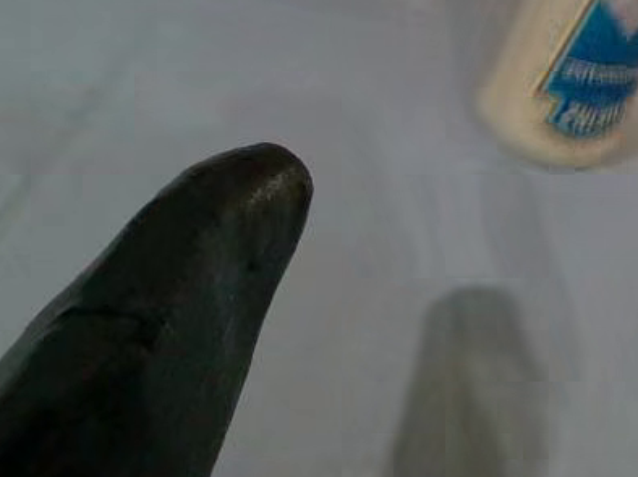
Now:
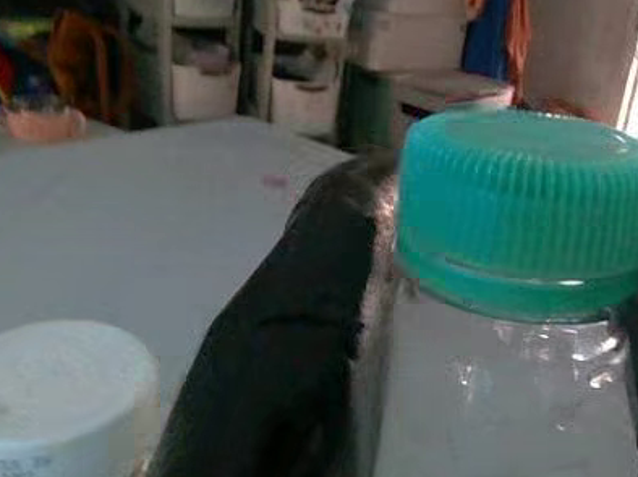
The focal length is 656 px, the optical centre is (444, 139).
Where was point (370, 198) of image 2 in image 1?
on the gripper
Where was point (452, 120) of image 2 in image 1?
moved
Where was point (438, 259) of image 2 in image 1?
moved
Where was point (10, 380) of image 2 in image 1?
out of view
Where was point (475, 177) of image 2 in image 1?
moved
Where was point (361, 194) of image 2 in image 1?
on the gripper
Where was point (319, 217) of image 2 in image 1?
on the gripper
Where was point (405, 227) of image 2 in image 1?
moved
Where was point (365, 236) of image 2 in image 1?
on the gripper
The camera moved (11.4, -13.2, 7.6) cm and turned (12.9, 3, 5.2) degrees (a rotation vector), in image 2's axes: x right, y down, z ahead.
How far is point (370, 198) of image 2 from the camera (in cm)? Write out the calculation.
In image 1: it moves with the camera, so can't triangulate
Estimated depth ≈ 7.6 cm
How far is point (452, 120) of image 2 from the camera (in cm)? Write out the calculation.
In image 1: it moved, so can't triangulate
Estimated depth ≈ 7.7 cm
